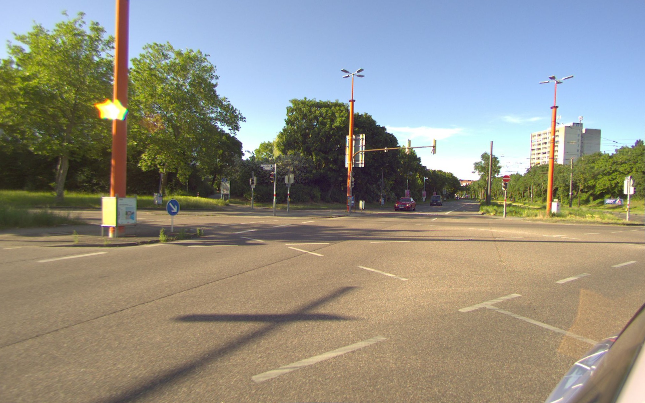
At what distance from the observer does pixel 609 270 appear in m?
7.07

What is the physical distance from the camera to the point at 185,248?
30.1 feet

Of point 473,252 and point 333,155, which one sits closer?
point 473,252

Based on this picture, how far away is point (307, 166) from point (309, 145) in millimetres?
2628

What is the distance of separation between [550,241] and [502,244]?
240cm

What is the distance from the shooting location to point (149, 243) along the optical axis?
9.77m

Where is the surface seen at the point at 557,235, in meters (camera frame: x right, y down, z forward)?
(9.66, 1.49, 13.47)

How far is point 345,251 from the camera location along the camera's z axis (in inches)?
349

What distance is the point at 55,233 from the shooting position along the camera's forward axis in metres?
11.2

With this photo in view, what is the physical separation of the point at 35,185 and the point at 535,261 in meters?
56.4

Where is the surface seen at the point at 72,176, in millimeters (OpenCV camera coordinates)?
(-32759, -2670, 44527)

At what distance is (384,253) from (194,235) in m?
6.97

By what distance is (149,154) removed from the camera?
119ft

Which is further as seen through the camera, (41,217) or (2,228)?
(41,217)

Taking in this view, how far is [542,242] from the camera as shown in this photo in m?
11.3

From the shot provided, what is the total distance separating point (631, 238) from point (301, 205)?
28.5 meters

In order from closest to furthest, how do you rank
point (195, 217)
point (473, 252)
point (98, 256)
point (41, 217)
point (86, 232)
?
point (98, 256) < point (473, 252) < point (86, 232) < point (41, 217) < point (195, 217)

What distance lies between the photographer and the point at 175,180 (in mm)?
40641

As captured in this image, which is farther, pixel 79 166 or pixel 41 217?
pixel 79 166

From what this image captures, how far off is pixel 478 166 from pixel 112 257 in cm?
5612

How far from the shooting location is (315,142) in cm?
4050

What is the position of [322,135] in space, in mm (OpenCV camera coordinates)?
(470, -6848, 38351)

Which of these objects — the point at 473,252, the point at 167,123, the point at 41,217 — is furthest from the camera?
the point at 167,123
